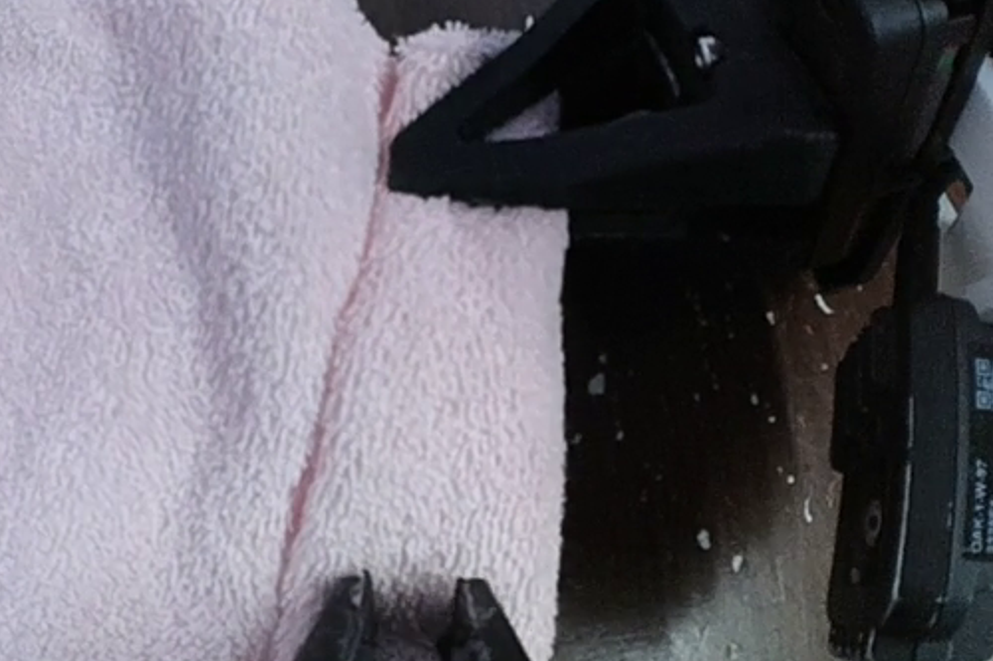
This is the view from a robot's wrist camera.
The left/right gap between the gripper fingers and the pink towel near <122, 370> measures 4.8 centimeters left.
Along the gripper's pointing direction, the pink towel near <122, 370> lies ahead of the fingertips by 2.2 centimeters.
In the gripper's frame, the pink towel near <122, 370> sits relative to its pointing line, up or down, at 2.8 centimeters up.
